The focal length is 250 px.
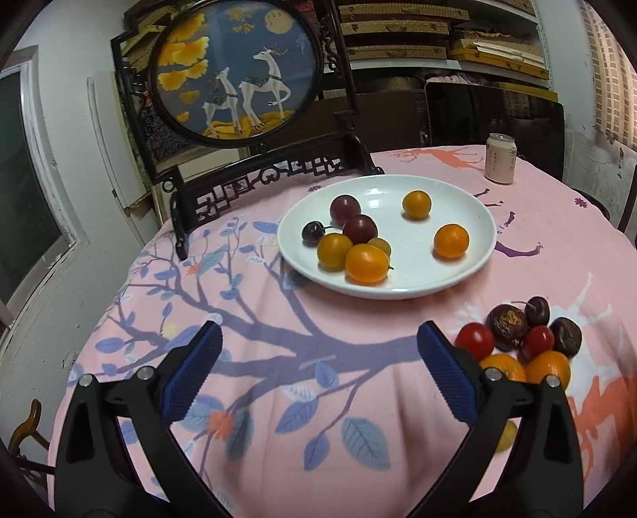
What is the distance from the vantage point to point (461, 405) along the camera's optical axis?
6.3 cm

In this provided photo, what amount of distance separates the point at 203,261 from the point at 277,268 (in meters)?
0.128

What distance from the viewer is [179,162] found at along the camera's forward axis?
43.44 inches

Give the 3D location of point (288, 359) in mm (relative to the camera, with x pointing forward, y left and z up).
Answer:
(184, 24, -87)

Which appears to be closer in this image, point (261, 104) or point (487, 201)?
point (487, 201)

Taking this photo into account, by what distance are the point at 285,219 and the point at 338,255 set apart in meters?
0.106

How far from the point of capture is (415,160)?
496mm

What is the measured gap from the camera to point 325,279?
19.8 centimetres

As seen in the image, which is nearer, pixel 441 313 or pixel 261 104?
pixel 441 313

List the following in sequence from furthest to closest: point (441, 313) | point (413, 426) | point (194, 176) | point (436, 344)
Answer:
point (194, 176), point (441, 313), point (413, 426), point (436, 344)

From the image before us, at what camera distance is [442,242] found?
0.220 metres

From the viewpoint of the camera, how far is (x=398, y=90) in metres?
0.910

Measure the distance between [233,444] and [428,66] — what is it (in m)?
1.389

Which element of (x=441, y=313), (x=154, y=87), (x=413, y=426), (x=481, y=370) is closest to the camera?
(x=481, y=370)

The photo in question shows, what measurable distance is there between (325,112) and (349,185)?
838 mm

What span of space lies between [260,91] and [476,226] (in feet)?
1.266

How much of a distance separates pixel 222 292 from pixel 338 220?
16.6 centimetres

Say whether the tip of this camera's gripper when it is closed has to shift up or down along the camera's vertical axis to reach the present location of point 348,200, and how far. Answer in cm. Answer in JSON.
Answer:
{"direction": "up", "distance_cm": 10.0}

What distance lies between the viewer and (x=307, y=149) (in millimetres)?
428

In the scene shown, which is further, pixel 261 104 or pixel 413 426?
pixel 261 104

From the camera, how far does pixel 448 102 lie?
83.4cm

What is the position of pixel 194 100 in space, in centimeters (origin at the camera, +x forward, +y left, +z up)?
(30.0, 19.8, 24.3)

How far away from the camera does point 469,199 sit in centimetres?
27.4

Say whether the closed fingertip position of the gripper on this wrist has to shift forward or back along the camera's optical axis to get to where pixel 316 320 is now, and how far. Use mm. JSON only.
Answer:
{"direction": "forward", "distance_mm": 82}

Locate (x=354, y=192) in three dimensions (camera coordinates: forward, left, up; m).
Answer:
(0.365, -0.056, 0.092)

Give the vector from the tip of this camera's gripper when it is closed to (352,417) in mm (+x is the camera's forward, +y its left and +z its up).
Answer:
(7, -24, -77)

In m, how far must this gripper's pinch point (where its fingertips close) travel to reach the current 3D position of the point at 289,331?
0.088
